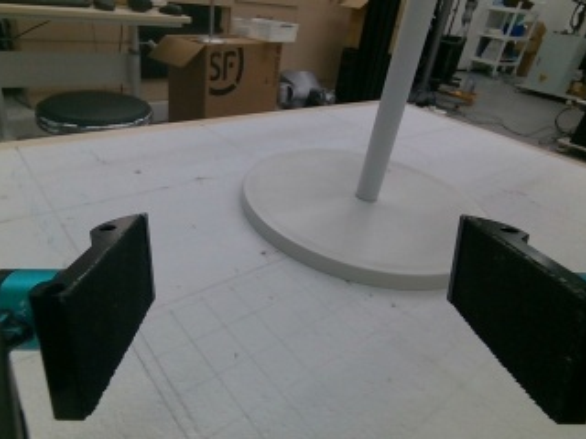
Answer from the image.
Q1. How far is the spot at (564,24) from me, looking through this camera?
A1. 13.9 ft.

Q2. Distance of the spot at (511,35) from the lens?
A2. 14.5 ft.

Q3. Report the point-to-point distance between the spot at (215,92) and the spot at (511,35).
A3. 13.1 ft.

Q4. How much farther than the spot at (86,267) is the spot at (240,19) from the camera?
A4. 6.2 ft.

Q5. Which is farther out, the spot at (215,92) or the spot at (524,86)?
A5. The spot at (524,86).

Q6. does the camera sit more than 5 ft from the spot at (257,85)
A6. Yep.

